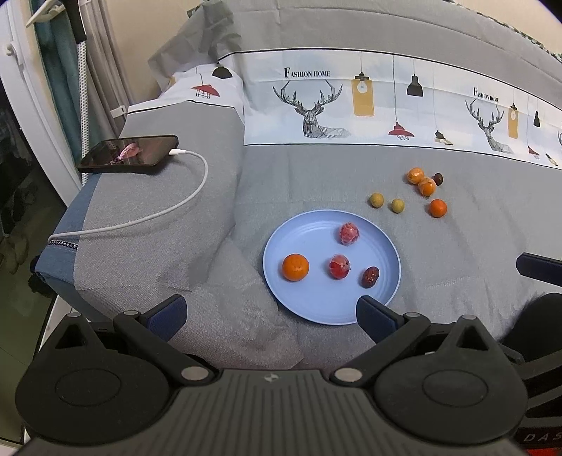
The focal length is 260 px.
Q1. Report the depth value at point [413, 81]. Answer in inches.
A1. 22.8

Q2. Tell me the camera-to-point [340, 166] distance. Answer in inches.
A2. 21.4

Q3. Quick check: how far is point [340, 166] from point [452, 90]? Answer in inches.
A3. 19.6

